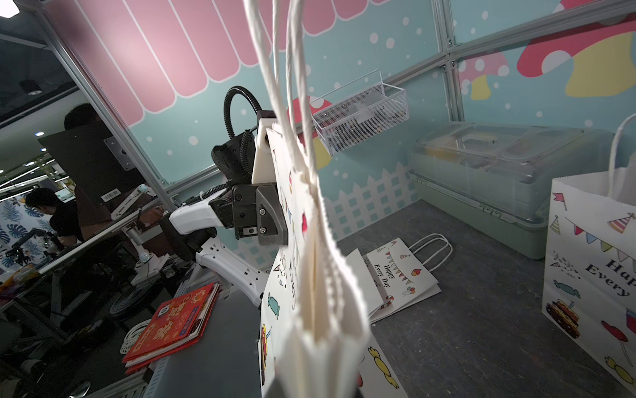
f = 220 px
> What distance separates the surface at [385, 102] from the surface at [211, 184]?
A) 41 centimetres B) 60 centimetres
B) 60 centimetres
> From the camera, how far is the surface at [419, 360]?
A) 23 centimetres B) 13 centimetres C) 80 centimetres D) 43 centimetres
D) 43 centimetres
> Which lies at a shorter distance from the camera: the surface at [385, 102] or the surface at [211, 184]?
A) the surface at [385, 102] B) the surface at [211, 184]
A) the surface at [385, 102]
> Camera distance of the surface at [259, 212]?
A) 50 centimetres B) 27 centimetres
B) 27 centimetres
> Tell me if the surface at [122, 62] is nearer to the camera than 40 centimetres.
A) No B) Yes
A) No
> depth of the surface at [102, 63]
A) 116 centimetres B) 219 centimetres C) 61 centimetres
C) 61 centimetres
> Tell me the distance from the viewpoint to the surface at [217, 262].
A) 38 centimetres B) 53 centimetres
B) 53 centimetres
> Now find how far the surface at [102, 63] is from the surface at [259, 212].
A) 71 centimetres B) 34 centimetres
A) 71 centimetres
